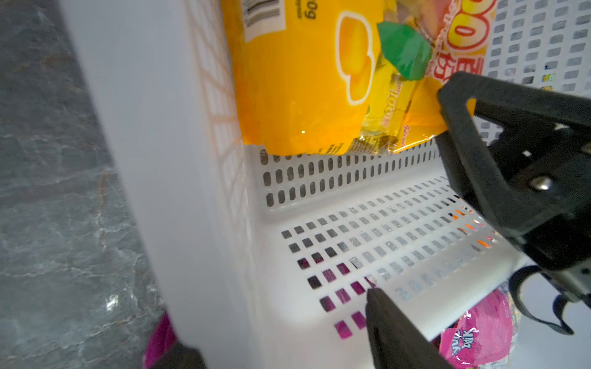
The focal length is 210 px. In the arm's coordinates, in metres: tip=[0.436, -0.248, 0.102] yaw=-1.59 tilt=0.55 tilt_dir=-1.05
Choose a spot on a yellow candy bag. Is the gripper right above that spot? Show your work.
Yellow candy bag: pixel (325, 97)
Spot straight below the gripper: (251, 231)
Offset right in the picture ≈ 0.019 m
Offset up in the picture ≈ 0.084 m
Picture right, in the arm's axes = (cos(yaw), sin(yaw)) = (cos(-1.59), sin(-1.59)) = (-0.019, -1.000)
Picture up, in the arm's axes = (-sin(yaw), cos(yaw)) = (1.000, -0.019)
Move = offset right * picture right + offset up * picture up = 0.019 * (-0.019, -1.000) + 0.084 * (1.000, -0.019) = (0.084, -0.021) m
New position = tip + move = (0.436, -0.248) + (0.084, -0.021) = (0.520, -0.269) m
Distance to move = sqrt(0.084^2 + (-0.021)^2) = 0.087 m
Lined up (within 0.02 m)? 0.087 >= 0.02, so no
